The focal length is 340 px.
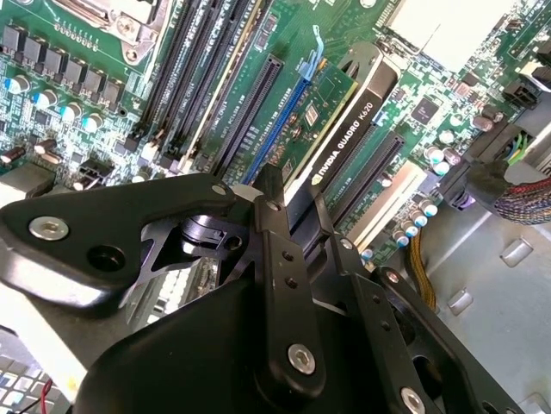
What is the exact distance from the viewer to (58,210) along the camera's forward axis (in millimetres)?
71

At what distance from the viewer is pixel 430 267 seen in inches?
8.38

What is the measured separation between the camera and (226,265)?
0.378 feet

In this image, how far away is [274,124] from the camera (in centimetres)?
19.5

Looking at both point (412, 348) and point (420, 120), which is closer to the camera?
point (412, 348)

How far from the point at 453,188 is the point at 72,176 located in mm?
231

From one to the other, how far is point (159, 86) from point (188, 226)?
0.113 m

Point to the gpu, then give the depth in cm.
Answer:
(349, 121), 14.7 cm

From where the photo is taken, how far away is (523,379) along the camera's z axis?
0.140m

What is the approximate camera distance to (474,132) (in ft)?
0.644

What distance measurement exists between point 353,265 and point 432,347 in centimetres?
3.4

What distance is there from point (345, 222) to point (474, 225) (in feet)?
0.246

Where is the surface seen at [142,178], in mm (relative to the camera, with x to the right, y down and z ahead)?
(-79, -16, 204)

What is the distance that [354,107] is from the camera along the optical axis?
14.4 cm

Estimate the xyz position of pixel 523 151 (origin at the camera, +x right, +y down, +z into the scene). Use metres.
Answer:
(0.124, -0.027, 0.168)

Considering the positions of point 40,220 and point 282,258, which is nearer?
point 40,220

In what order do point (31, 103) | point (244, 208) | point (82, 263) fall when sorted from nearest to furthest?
point (82, 263) → point (244, 208) → point (31, 103)

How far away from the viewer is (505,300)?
6.35 inches
